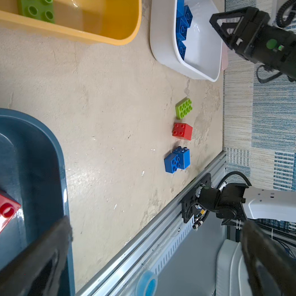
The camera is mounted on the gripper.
The lateral correction needed for the teal bin seen at column 14, row 148 is to the left.
The approach-axis offset between the TCP and the teal bin seen at column 14, row 148 is 0.097 m.
